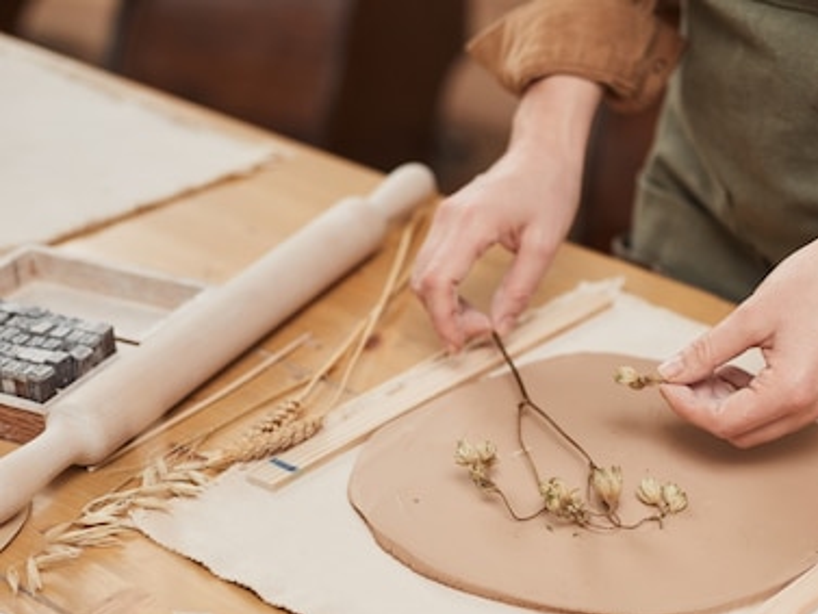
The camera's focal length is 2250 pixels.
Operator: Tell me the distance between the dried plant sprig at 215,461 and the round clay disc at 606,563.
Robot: 0.8 feet
